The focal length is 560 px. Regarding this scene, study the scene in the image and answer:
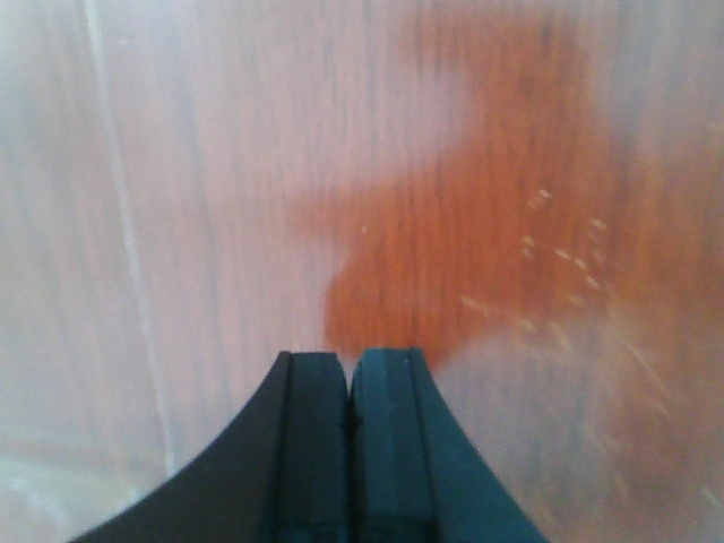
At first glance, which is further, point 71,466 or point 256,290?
point 71,466

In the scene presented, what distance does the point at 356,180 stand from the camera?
0.123 meters

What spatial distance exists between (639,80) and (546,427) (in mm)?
83

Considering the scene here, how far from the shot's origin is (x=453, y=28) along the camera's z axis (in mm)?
107

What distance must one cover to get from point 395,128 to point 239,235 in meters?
0.046

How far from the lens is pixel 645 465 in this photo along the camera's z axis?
136 millimetres

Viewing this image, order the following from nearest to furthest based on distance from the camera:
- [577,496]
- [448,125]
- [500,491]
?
[500,491] → [448,125] → [577,496]

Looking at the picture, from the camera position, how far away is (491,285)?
0.417 feet

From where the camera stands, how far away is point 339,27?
0.111 meters

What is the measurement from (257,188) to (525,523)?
0.088 meters

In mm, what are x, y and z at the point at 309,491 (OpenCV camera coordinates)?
(-5, 31, 70)

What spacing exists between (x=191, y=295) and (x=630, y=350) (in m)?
0.106

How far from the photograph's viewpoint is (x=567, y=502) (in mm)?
146

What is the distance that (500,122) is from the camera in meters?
0.112

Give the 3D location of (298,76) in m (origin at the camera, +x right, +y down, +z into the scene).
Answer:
(-0.011, -0.035, 0.116)

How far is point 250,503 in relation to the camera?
64 millimetres

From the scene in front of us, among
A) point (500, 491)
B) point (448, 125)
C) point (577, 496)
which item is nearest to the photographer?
point (500, 491)

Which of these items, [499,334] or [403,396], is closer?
[403,396]

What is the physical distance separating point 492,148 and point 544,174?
12 millimetres

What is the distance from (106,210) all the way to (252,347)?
50 millimetres

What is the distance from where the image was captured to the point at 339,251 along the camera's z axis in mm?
131

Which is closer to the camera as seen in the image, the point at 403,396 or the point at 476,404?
the point at 403,396

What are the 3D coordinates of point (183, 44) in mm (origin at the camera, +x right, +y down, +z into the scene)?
(-35, -43, 119)
